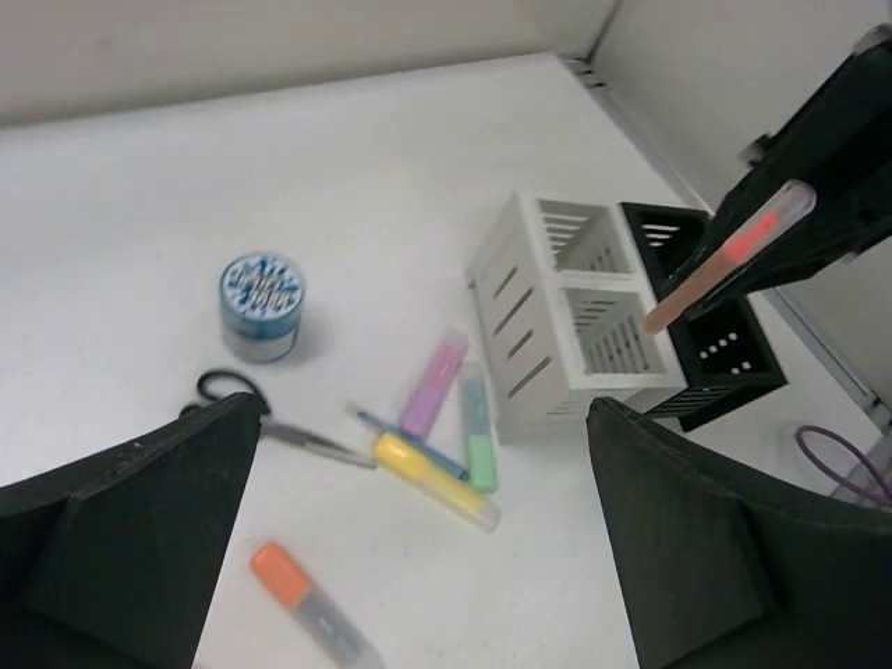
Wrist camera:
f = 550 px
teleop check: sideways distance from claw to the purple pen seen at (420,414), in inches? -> 0.5 inches to the left.
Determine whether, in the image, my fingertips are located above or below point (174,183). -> Below.
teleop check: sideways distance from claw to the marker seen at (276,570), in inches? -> 4.3 inches to the left.
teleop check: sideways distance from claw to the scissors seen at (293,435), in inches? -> 4.5 inches to the left.
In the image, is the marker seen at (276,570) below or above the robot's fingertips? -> Below.
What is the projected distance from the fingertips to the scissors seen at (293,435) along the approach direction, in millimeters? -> 138 millimeters.
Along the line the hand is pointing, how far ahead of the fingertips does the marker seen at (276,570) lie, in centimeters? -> 3.5 centimeters.
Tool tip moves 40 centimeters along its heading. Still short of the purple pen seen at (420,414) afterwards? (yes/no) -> No.
